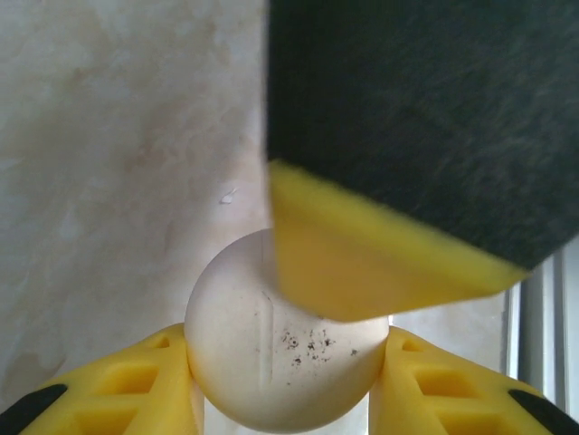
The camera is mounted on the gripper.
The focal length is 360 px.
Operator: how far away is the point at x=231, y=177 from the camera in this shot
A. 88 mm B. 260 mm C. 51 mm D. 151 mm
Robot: B. 260 mm
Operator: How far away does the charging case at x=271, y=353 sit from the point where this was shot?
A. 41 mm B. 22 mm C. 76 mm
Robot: C. 76 mm
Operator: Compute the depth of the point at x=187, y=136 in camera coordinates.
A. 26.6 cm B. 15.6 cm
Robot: A. 26.6 cm
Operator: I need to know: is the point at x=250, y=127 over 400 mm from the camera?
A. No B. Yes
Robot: A. No
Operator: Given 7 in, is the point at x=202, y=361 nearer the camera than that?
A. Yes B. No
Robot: A. Yes
